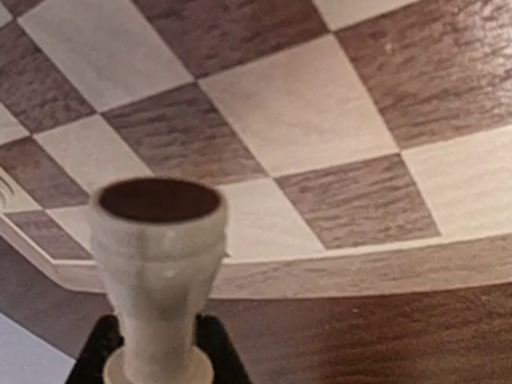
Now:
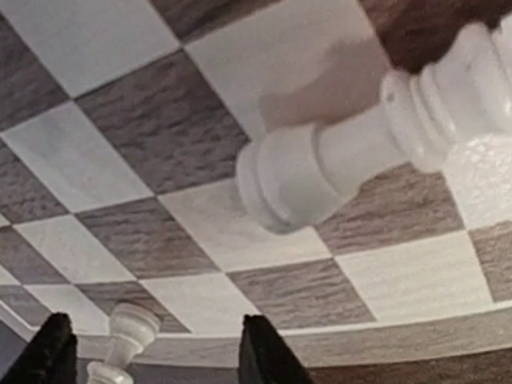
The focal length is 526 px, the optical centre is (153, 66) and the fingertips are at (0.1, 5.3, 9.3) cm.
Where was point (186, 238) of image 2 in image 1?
[230, 134]
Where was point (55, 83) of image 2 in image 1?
out of view
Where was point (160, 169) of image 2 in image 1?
[201, 44]
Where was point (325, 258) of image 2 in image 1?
[390, 153]
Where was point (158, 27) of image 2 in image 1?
out of view
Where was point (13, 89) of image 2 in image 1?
out of view
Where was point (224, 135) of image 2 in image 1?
out of view
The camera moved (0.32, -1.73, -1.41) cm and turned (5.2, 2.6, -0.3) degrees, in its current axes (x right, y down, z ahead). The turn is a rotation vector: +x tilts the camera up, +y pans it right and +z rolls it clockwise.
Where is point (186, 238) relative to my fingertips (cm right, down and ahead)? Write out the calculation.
Match in image 1: (230, 134)
Lens distortion: too large to triangulate
Depth by eye ≈ 12.2 cm
Right of the camera = (x - centre x) * depth / focal length = (186 - 153) * 12.2 / 526 = 0.8 cm
Down from the camera = (y - centre y) * depth / focal length = (238 - 66) * 12.2 / 526 = 4.0 cm
Offset = (right, down, depth) - fingertips = (0.8, 4.0, 12.2) - (0.1, 5.3, 9.3) = (0.7, -1.3, 2.9) cm
Between the fingers? no
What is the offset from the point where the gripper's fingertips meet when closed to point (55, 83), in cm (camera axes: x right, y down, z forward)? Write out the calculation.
Match in image 1: out of view, so can't triangulate
Depth by eye ≈ 10.8 cm
Right of the camera = (x - centre x) * depth / focal length = (55 - 153) * 10.8 / 526 = -2.0 cm
Down from the camera = (y - centre y) * depth / focal length = (83 - 66) * 10.8 / 526 = 0.3 cm
Offset = (right, down, depth) - fingertips = (-2.0, 0.3, 10.8) - (0.1, 5.3, 9.3) = (-2.1, -5.0, 1.5) cm
Between the fingers? no
